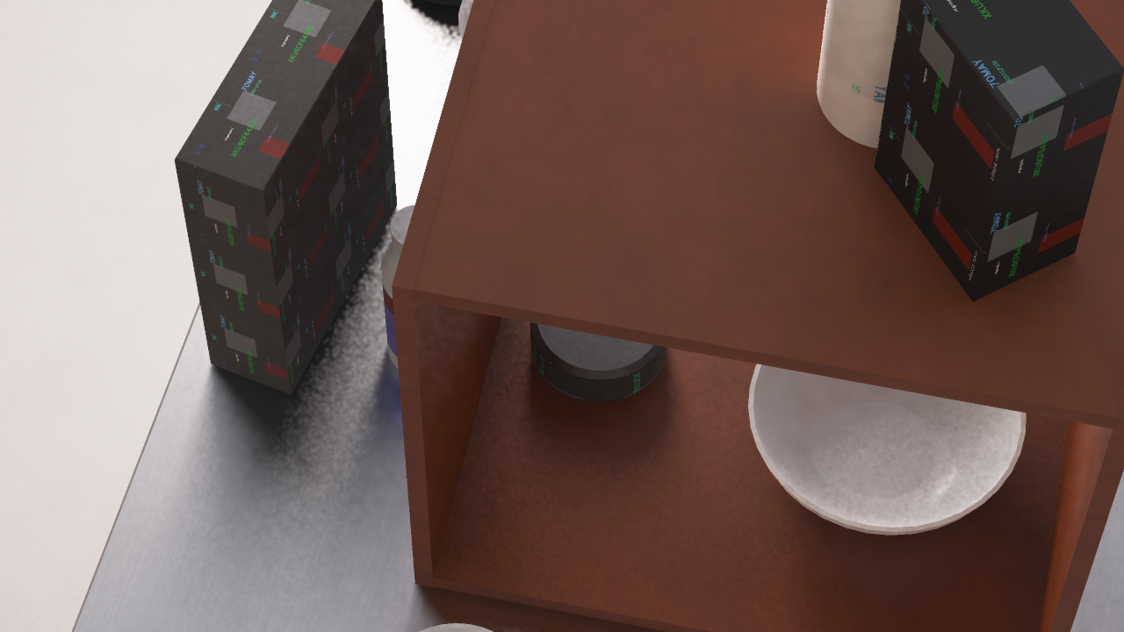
How much extra distance from the camera does the point at (44, 68) have compared with the point at (938, 471) in metres? Roughly is fine. Reply in plain English. The point at (44, 68) is more remote from the camera than the point at (938, 471) by 0.9 meters.
Which lies at a shorter distance from the camera: the point at (189, 301) or the point at (801, 127)? Reply in plain English. Measured from the camera, the closer of the point at (189, 301) and the point at (801, 127) is the point at (801, 127).
How far away does the point at (543, 283) sit from the point where this was shot in metres? Roughly is fine. Reply in plain English. From the viewpoint of this photo, the point at (543, 283) is 1.6 meters away.
how far apart the box at (289, 183) and the point at (189, 301)
Report lengths in metres. Roughly is fine. Reply in plain English. The estimated distance from the point at (189, 301) to the box at (289, 183) is 0.9 meters.
How far is the box at (289, 183) from where the picture was taken in metres? Roughly is fine. Reply in plain English. The box at (289, 183) appears at a camera distance of 1.7 meters.
Camera distance of the point at (551, 582) in metres? Roughly is fine. Reply in plain English. The depth of the point at (551, 582) is 1.8 meters.
Between the point at (493, 466) and the point at (44, 68), how far is it in metres? Roughly is fine. Reply in plain English. The actual distance between the point at (44, 68) and the point at (493, 466) is close to 1.1 meters.
How far does the camera sit from the point at (493, 466) in metres? Roughly is fine. Reply in plain English. The distance from the camera to the point at (493, 466) is 1.9 meters.
